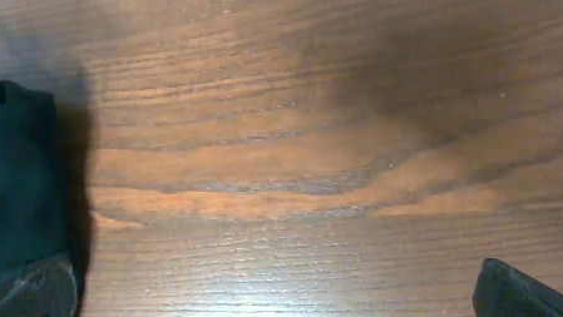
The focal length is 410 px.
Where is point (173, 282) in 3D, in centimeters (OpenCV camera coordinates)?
(-6.4, 7.3, 24.3)

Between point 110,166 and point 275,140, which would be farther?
point 110,166

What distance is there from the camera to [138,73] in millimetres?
265

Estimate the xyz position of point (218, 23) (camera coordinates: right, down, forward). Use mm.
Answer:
(-40, -87, 257)

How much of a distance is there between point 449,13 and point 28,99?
0.251 meters

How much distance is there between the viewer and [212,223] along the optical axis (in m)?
0.242

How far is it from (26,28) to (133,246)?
0.182 m

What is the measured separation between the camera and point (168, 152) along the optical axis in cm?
25.4

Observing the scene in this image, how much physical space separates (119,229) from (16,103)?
0.315 feet

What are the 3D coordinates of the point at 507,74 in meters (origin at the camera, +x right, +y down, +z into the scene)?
(0.121, -0.045, 0.217)

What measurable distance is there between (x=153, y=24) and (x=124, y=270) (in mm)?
160

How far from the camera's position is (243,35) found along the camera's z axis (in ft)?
0.829

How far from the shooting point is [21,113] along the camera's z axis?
231 millimetres

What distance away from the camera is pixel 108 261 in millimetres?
253

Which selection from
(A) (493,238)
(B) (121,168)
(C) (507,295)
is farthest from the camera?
(B) (121,168)

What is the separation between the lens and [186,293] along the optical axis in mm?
240

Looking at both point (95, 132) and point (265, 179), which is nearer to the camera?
point (265, 179)

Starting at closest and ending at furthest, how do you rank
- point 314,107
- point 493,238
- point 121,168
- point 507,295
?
point 507,295 < point 493,238 < point 314,107 < point 121,168

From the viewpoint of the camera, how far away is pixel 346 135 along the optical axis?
0.231m

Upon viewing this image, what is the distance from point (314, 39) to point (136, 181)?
141 millimetres

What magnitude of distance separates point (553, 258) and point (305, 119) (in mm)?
144

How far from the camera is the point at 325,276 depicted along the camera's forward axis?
225 mm
